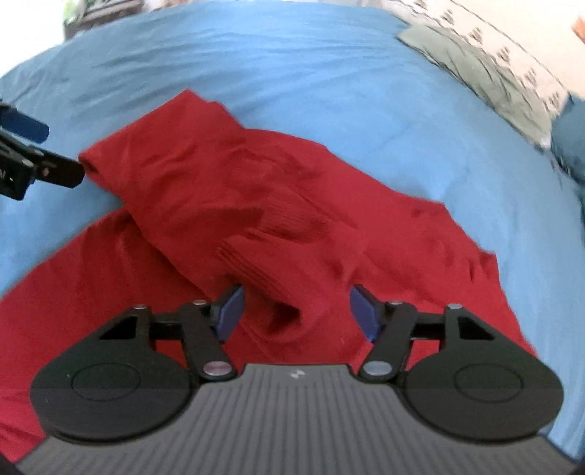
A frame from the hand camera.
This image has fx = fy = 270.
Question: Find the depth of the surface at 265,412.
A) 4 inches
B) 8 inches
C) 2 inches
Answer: C

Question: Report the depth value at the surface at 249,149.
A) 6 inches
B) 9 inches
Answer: B

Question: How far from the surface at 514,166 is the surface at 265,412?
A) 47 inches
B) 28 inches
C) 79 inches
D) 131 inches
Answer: B

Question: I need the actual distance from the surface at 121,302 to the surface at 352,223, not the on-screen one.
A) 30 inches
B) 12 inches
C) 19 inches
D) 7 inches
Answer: D

